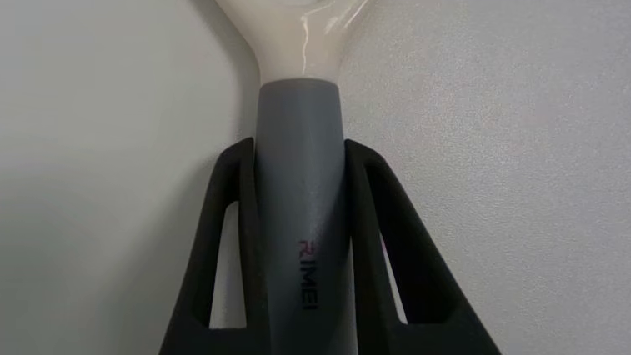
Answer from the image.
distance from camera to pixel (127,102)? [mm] 131 millimeters
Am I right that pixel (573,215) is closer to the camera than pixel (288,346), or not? Nope
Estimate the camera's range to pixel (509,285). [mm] 142 millimeters
